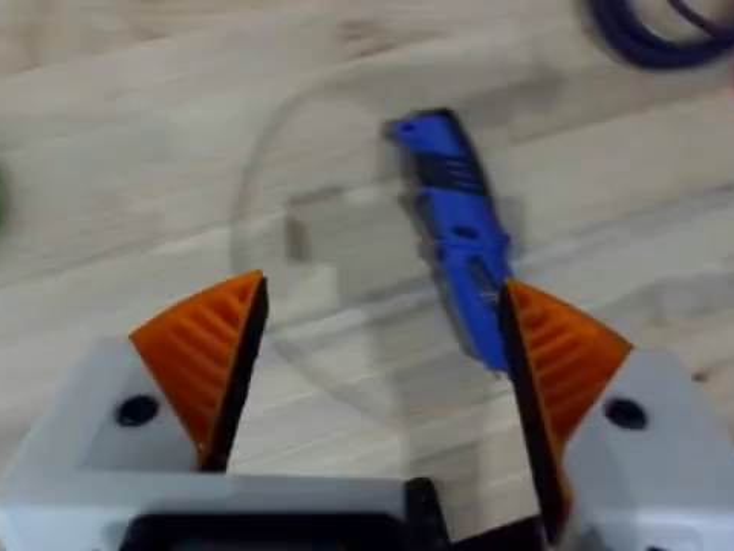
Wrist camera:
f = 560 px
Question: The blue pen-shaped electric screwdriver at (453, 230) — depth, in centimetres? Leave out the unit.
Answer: 39.7

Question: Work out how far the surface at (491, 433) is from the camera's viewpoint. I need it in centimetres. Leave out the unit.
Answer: 46.9

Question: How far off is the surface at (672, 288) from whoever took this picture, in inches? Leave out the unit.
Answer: 18.3

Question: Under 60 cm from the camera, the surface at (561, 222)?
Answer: Yes.

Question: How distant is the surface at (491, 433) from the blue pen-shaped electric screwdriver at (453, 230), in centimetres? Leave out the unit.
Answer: 18.5

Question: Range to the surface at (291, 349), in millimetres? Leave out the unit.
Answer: 436

